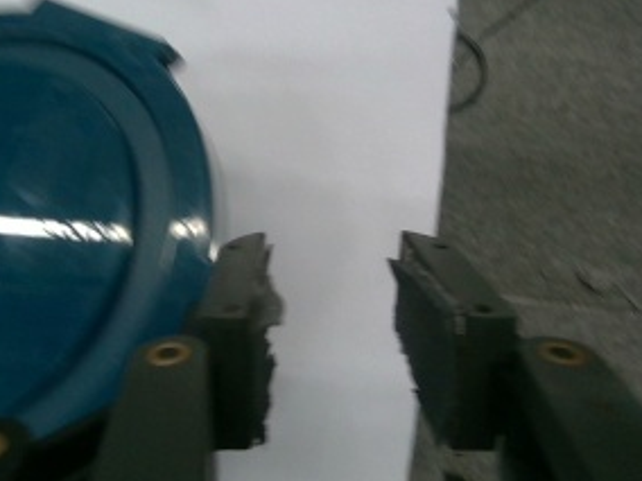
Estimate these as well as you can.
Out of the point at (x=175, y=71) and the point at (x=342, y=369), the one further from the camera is the point at (x=175, y=71).
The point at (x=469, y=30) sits 108.7cm from the camera.
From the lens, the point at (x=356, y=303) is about 18.5cm away.
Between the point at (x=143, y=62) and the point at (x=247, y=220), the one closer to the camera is the point at (x=143, y=62).
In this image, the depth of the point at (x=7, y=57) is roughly 14.4cm.
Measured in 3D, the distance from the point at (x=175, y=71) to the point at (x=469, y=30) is 102.1cm.
